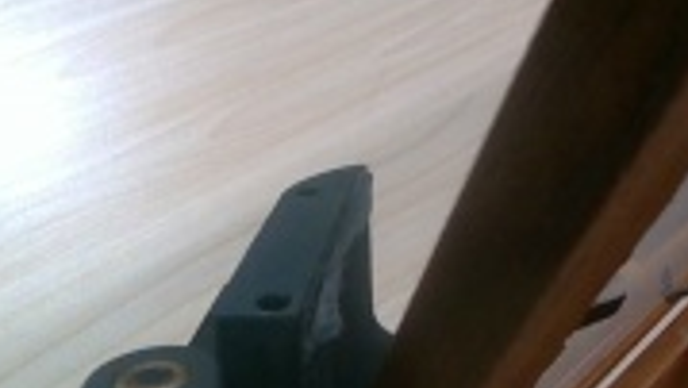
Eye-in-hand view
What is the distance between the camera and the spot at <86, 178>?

31.2 centimeters

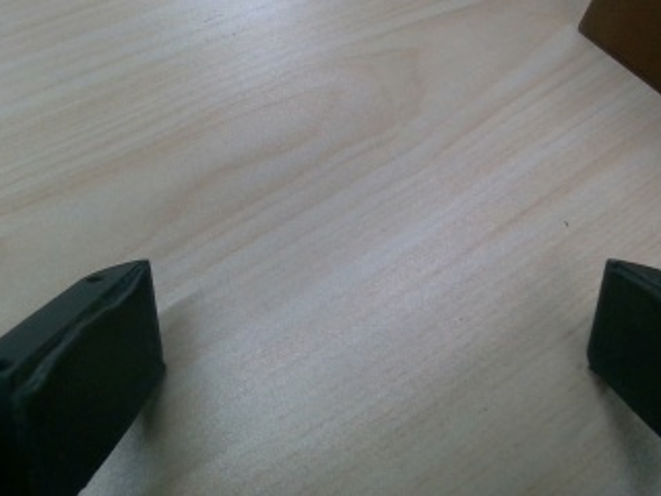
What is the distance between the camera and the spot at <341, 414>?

9.3 centimeters

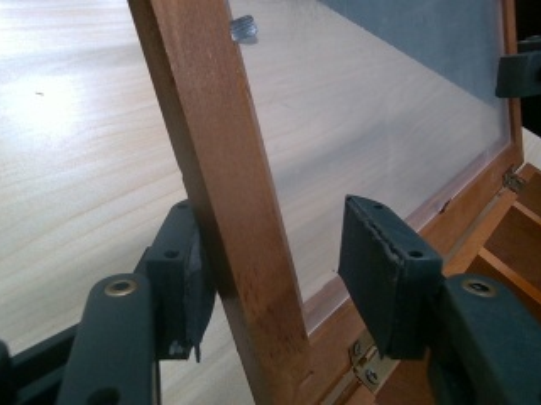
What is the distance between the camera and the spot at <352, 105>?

13.7 centimeters

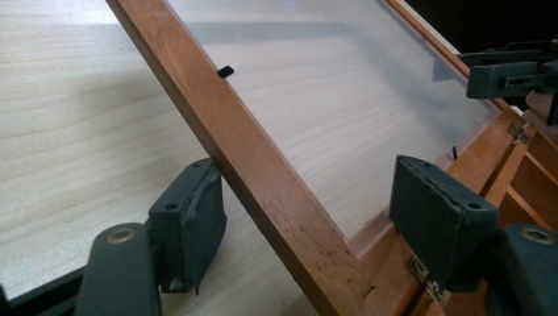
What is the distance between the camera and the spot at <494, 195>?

12.9 centimeters

